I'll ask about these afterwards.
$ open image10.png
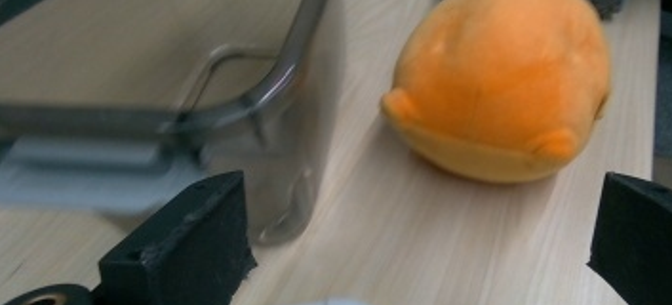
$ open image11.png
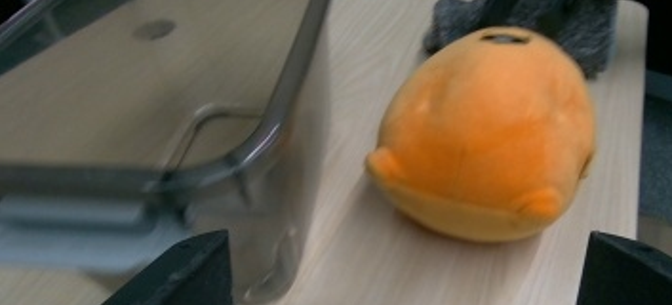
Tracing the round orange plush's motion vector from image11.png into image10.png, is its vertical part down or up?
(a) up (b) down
(a)
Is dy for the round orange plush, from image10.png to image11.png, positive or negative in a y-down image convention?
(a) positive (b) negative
(a)
